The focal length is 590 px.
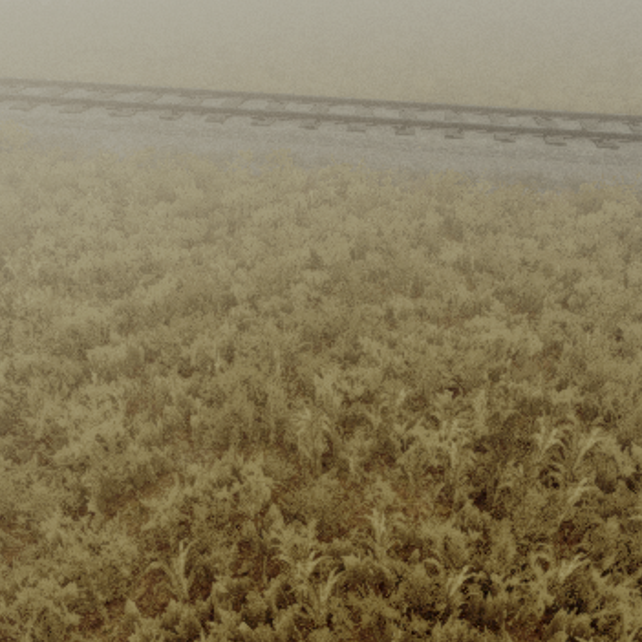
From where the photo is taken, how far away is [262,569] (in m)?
4.93

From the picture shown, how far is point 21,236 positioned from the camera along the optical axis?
30.0ft

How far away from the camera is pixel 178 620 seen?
14.6 feet

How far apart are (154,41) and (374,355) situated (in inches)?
842

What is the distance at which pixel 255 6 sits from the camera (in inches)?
1281

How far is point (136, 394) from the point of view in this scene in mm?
6733

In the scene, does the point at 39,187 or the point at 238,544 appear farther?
the point at 39,187

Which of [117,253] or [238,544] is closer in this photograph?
[238,544]

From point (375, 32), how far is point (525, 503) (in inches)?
1017

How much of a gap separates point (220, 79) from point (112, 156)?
7.15 meters

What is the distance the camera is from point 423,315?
27.3 feet

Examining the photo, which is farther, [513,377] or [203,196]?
[203,196]

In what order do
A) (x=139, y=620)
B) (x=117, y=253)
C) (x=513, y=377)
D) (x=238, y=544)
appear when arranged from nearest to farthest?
(x=139, y=620), (x=238, y=544), (x=513, y=377), (x=117, y=253)

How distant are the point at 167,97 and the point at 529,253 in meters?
10.5

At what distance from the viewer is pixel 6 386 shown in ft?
19.7

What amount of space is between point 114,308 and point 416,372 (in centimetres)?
424

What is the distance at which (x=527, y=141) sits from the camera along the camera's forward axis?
42.3 ft

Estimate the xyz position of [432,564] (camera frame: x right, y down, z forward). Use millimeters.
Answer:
(924, 2020, 4672)

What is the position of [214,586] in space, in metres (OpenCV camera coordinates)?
(-0.84, 2.13, 4.56)

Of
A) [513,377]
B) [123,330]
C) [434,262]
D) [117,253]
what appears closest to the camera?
[513,377]

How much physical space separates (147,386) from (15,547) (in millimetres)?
2308

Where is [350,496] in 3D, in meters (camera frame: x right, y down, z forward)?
(0.26, 1.57, 5.08)
